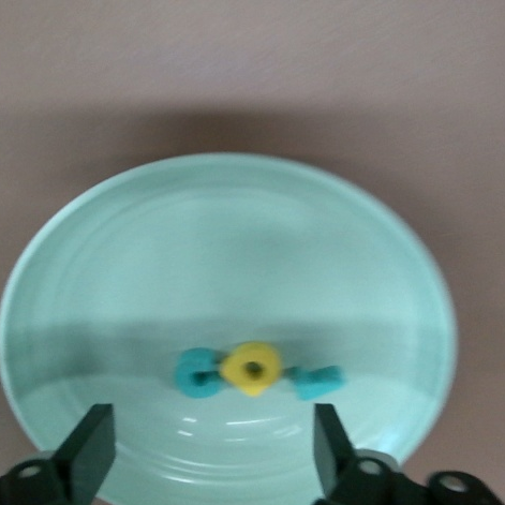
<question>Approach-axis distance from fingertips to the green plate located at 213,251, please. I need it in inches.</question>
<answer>0.9 in or so.</answer>
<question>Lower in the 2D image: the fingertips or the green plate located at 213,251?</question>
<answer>The fingertips are lower in the 2D image.</answer>
